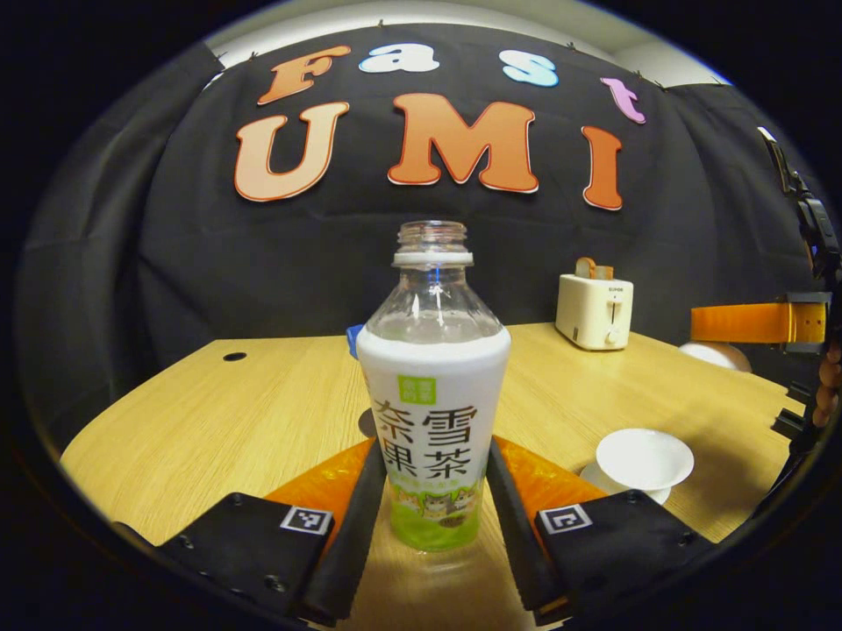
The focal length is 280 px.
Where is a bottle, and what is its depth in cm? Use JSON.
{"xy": [434, 338], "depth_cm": 8.7}
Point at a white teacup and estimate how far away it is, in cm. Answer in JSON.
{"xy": [625, 470], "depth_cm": 11.4}
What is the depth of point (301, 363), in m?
0.464
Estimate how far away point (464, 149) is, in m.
0.538
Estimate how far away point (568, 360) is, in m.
0.466
